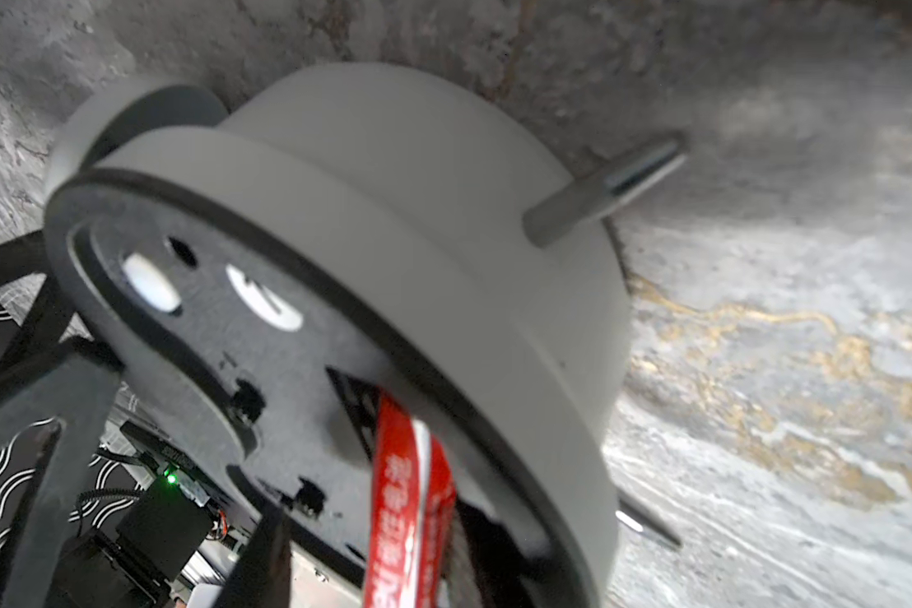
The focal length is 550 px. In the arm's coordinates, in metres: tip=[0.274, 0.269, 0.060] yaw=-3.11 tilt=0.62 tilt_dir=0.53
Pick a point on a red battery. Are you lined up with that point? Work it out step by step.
Red battery: at (405, 536)
Going straight down, the gripper lands at: (380, 540)
Offset right in the picture ≈ 0.006 m
Offset up in the picture ≈ 0.017 m
Picture right, in the arm's axes = (cos(yaw), sin(yaw)) = (cos(-3.11), sin(-3.11)) = (-1.000, -0.032)
Picture up, in the arm's axes = (-sin(yaw), cos(yaw)) = (0.032, -1.000)
Move = offset right * picture right + offset up * picture up = 0.006 * (-1.000, -0.032) + 0.017 * (0.032, -1.000) = (-0.005, -0.017) m
Goal = tip + move = (0.274, 0.269) + (-0.005, -0.017) = (0.269, 0.252) m
Distance to move = sqrt((-0.005)^2 + (-0.017)^2) = 0.018 m
Lined up (within 0.02 m)? 0.018 < 0.02, so yes
